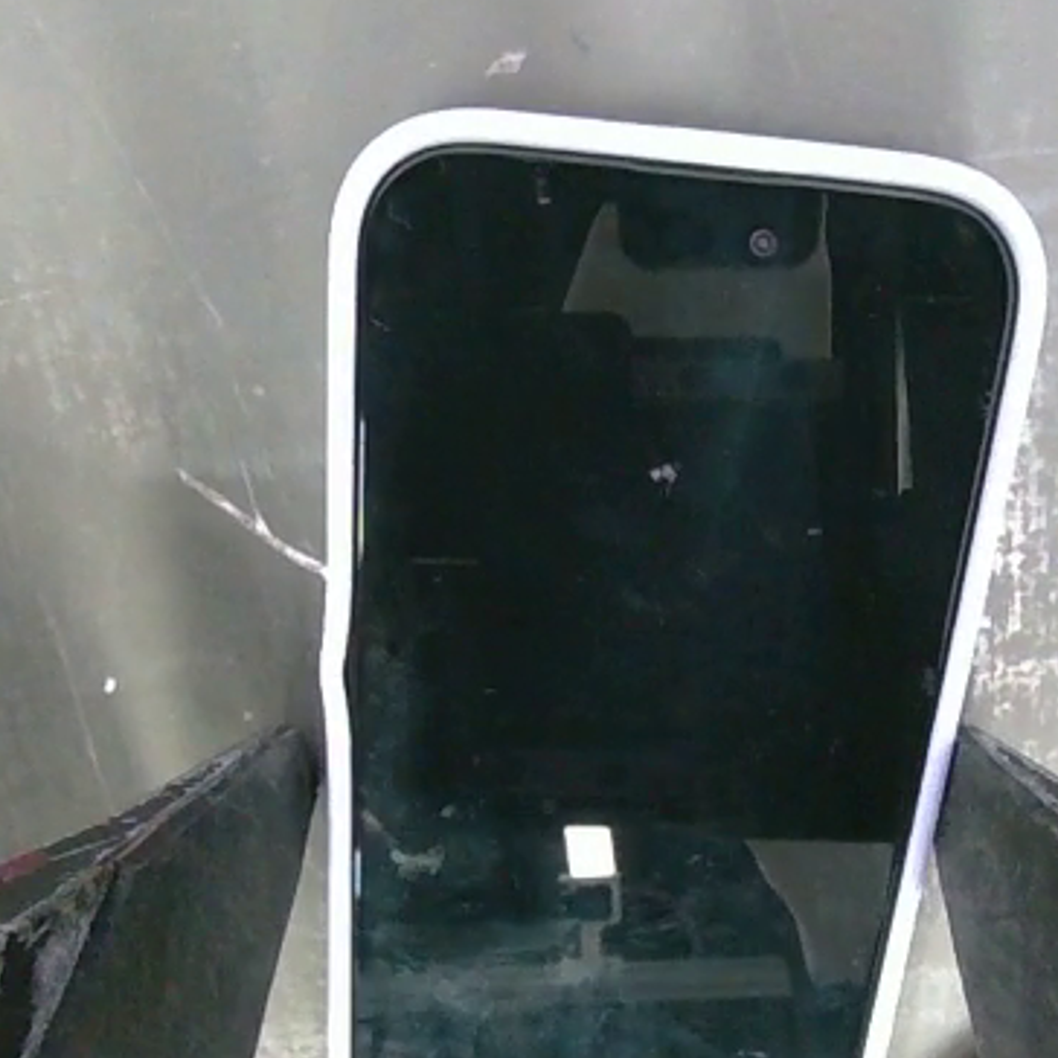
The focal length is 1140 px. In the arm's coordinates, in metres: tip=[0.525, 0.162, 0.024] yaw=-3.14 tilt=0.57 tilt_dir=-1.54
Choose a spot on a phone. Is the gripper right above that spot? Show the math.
Phone: at (664, 669)
Where the gripper would land: (619, 745)
Gap right in the picture ≈ 0.005 m
Gap up in the picture ≈ 0.015 m
Picture right, in the arm's axes = (cos(yaw), sin(yaw)) = (cos(-3.14), sin(-3.14)) = (-1.000, -0.002)
Picture up, in the arm's axes = (-sin(yaw), cos(yaw)) = (0.002, -1.000)
Move = gap right * picture right + gap up * picture up = 0.005 * (-1.000, -0.002) + 0.015 * (0.002, -1.000) = (-0.005, -0.015) m
Target = tip + move = (0.525, 0.162) + (-0.005, -0.015) = (0.520, 0.147) m
Length of the move = sqrt((-0.005)^2 + (-0.015)^2) = 0.016 m
Lined up (within 0.02 m)? 0.016 < 0.02, so yes
